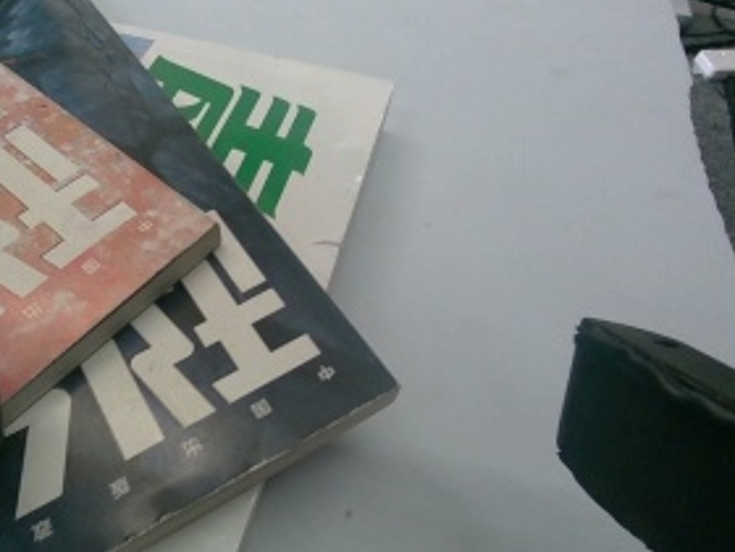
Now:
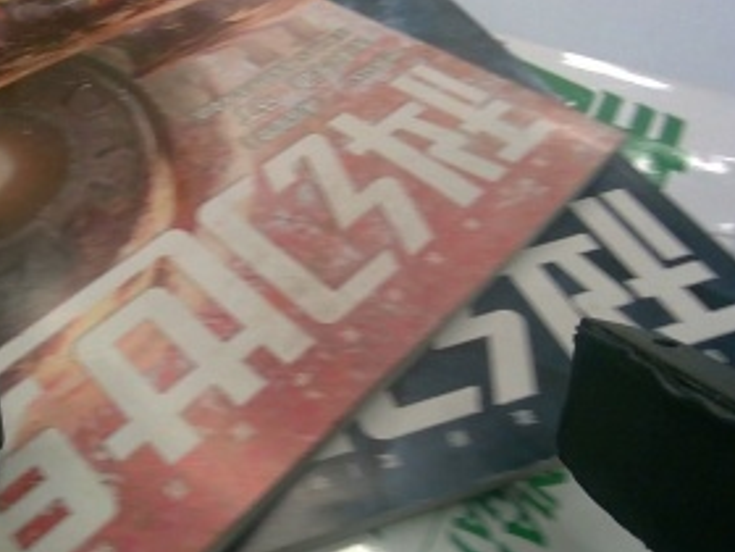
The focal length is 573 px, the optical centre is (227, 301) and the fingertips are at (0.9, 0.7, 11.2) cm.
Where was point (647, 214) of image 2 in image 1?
[234, 243]
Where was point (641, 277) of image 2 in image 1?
[208, 319]
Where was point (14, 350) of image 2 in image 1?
out of view
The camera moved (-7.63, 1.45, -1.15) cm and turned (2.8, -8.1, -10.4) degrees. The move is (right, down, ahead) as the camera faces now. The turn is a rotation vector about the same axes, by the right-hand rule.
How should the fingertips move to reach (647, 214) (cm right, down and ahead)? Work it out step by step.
Match in image 1: (234, 243)
Lens distortion: small
With the camera's turn undone = (234, 243) rotated by (-2.8, 8.1, 10.4) degrees = (323, 280)
Shift in x = 323 - 647 = -324 px
Pixels from centre = 323 - 227 = 96 px
Depth = (focal length * move right - pixels from centre * move ahead) / shift = (573 * (-7.63) - 96 * (-1.15)) / (-324) = (-4371.99 - (-110.4)) / (-324) = -4261.59 / (-324) = 13.2 cm
Right of the camera = (x - centre x) * depth / focal length = (647 - 227) * 13.2 / 573 = 9.7 cm
Down from the camera = (y - centre y) * depth / focal length = (214 - 301) * 13.2 / 573 = -2.0 cm
From the fingertips = (right, down, depth) - fingertips = (9.7, -2.0, 13.2) - (0.9, 0.7, 11.2) = (8.8, -2.7, 2.0) cm
Between the fingers? no
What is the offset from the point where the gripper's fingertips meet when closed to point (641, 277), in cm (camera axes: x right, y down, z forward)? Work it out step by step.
Match in image 1: (208, 319)
Lens distortion: small
With the camera's turn undone = (208, 319) rotated by (-2.8, 8.1, 10.4) degrees = (283, 351)
Shift in x = 283 - 641 = -358 px
Pixels from centre = 283 - 227 = 56 px
Depth = (focal length * move right - pixels from centre * move ahead) / shift = (573 * (-7.63) - 56 * (-1.15)) / (-358) = (-4371.99 - (-64.4)) / (-358) = -4307.59 / (-358) = 12.0 cm
Right of the camera = (x - centre x) * depth / focal length = (641 - 227) * 12.0 / 573 = 8.7 cm
Down from the camera = (y - centre y) * depth / focal length = (277 - 301) * 12.0 / 573 = -0.5 cm
From the fingertips = (right, down, depth) - fingertips = (8.7, -0.5, 12.0) - (0.9, 0.7, 11.2) = (7.8, -1.2, 0.8) cm
Between the fingers? no
